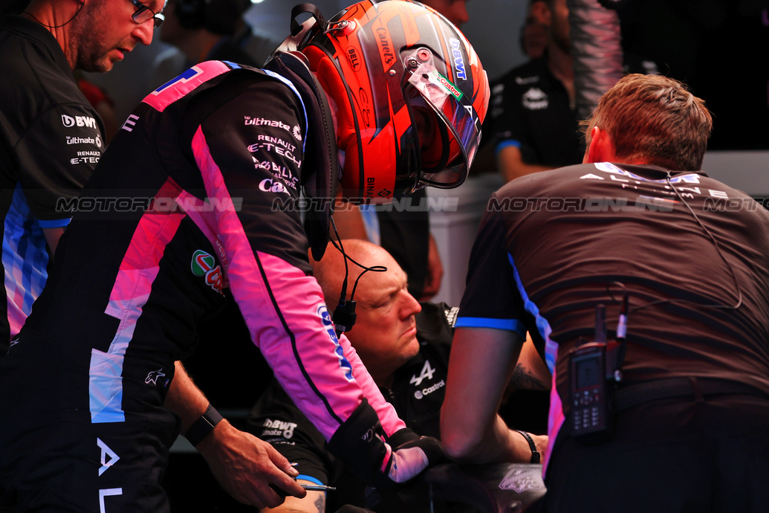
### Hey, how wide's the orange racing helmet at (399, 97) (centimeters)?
22.6cm

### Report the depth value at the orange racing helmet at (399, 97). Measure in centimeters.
196.8cm

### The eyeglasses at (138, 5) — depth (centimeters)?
223.9cm

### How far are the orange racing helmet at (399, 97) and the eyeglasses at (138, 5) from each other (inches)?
21.7in

